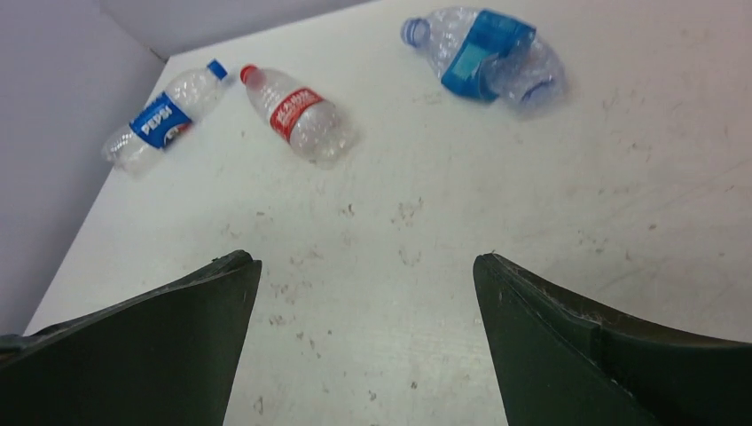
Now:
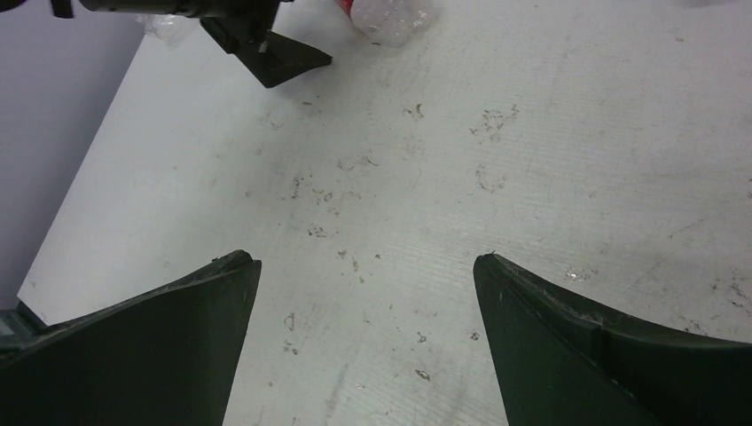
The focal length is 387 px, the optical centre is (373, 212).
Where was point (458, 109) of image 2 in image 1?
[380, 205]
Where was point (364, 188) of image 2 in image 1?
[313, 277]
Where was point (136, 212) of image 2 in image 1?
hidden
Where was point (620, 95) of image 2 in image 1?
[490, 182]
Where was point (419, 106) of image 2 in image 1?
[350, 206]
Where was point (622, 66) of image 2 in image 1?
[488, 162]
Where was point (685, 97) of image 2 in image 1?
[531, 179]
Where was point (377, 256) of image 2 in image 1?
[329, 333]
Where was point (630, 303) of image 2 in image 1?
hidden
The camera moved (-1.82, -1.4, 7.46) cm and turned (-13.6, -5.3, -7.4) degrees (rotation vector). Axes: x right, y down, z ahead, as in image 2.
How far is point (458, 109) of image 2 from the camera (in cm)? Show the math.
Same point in image 1: (380, 205)
Lens distortion: small
Corrected for the turn = (380, 205) rotated by (13.6, 5.3, 7.4) degrees = (424, 114)
Shift in x = 424 - 458 = -34 px
Pixels from centre = 424 - 373 = 51 px
Depth = (focal length * move right - pixels from centre * move ahead) / shift = (387 * (-1.82) - 51 * 7.46) / (-34) = (-704.34 - 380.46) / (-34) = -1084.8 / (-34) = 31.9 cm
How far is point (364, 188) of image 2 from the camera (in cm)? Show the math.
Same point in image 1: (313, 277)
Lens distortion: small
Corrected for the turn = (313, 277) rotated by (13.6, 5.3, 7.4) degrees = (348, 179)
Shift in x = 348 - 364 = -16 px
Pixels from centre = 348 - 373 = -25 px
Depth = (focal length * move right - pixels from centre * move ahead) / shift = (387 * (-1.82) - (-25) * 7.46) / (-16) = (-704.34 - (-186.5)) / (-16) = -517.84 / (-16) = 32.4 cm
